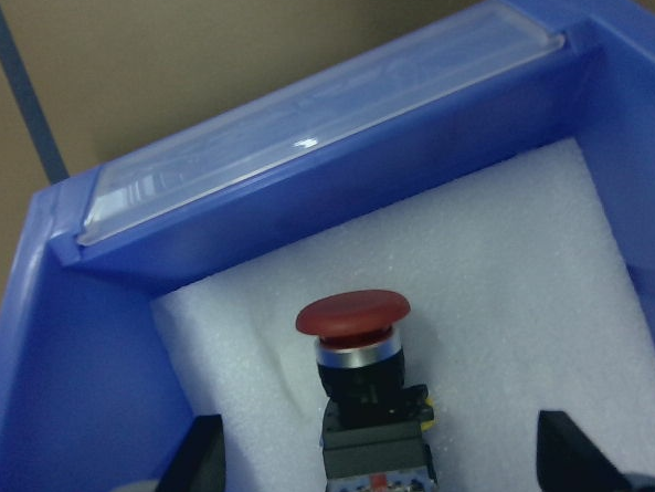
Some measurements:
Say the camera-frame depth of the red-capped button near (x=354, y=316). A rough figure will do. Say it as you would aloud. Sixteen centimetres.
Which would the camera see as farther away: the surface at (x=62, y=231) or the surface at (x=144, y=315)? The surface at (x=144, y=315).
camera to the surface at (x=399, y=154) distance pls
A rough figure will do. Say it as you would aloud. Sixteen centimetres.
